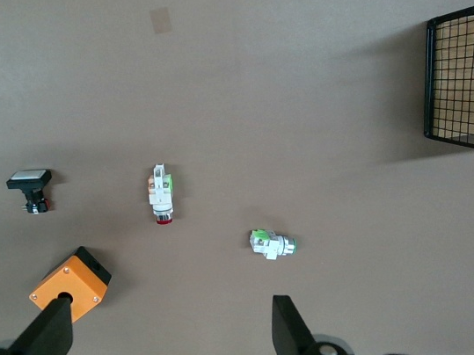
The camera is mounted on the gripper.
required lateral move for the orange box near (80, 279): Left.
remaining TCP advance to the orange box: 294 mm.
